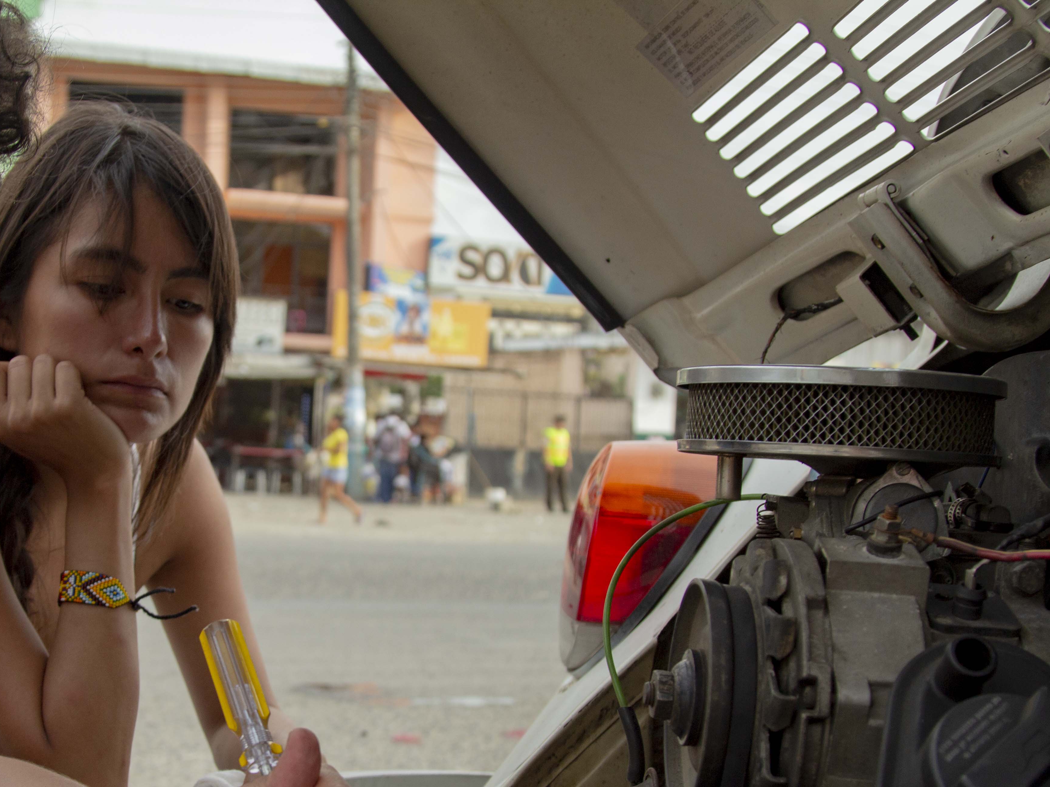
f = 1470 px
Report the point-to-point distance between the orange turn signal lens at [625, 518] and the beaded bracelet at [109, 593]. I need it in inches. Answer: 16.6 in
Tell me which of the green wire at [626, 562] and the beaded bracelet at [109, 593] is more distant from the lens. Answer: the beaded bracelet
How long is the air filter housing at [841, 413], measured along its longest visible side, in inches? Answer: 6.4 in
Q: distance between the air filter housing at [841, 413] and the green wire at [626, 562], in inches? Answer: 6.3 in
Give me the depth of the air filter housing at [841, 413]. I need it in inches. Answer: 30.4 in
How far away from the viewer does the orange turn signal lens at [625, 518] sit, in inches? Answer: 43.6 in
